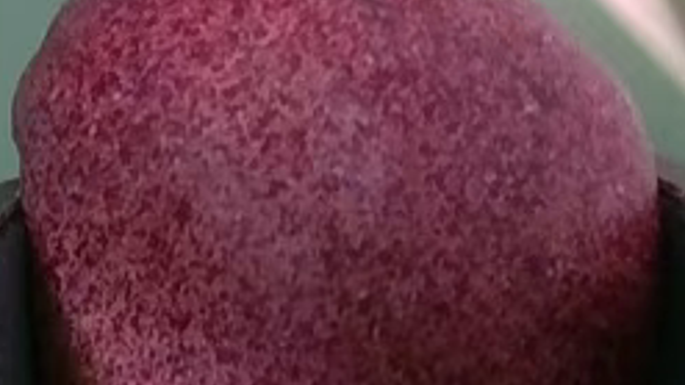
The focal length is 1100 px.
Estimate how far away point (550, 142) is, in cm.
8.0
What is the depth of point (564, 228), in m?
0.078
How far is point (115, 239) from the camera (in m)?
0.080
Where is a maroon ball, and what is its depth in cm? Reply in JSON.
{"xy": [339, 195], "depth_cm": 7.6}
